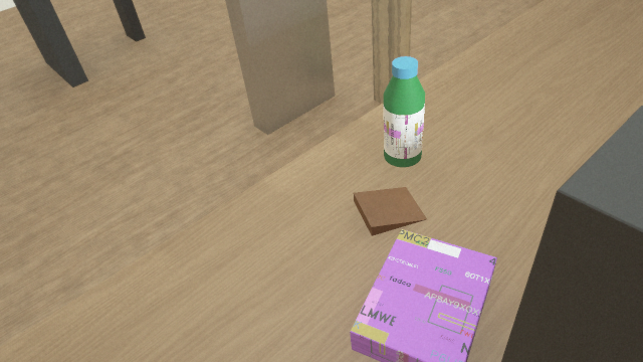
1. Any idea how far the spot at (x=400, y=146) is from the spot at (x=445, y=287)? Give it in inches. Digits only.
9
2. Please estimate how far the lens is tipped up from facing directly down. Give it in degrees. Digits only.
48
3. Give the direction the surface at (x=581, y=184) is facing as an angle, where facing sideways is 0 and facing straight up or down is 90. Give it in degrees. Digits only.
90
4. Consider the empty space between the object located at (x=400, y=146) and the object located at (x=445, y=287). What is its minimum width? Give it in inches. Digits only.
5
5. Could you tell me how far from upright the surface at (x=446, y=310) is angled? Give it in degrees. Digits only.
90
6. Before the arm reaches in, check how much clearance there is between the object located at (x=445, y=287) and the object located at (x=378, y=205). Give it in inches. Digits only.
1
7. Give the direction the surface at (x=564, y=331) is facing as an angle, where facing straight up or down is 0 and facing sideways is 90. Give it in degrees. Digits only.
90
